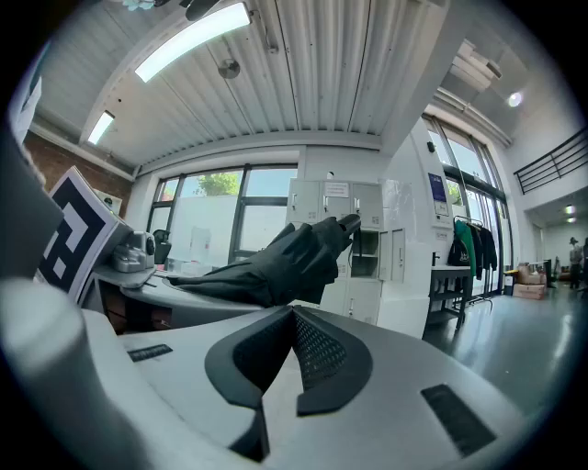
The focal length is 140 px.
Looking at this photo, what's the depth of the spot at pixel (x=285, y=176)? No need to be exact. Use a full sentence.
The spot at pixel (x=285, y=176) has a depth from the camera of 2.1 m.
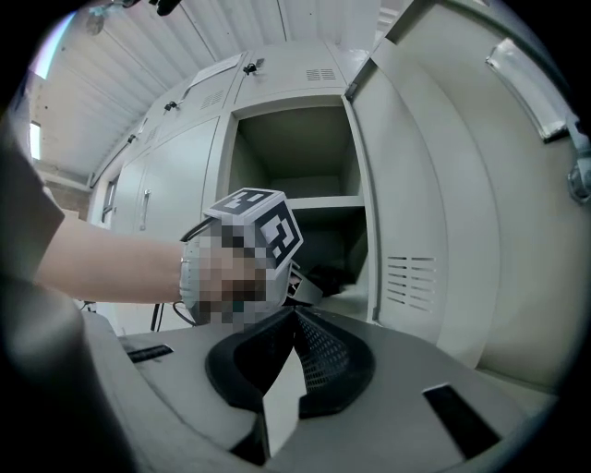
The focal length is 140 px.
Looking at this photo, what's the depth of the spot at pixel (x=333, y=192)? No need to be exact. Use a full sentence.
The spot at pixel (x=333, y=192) has a depth from the camera of 0.6 m.
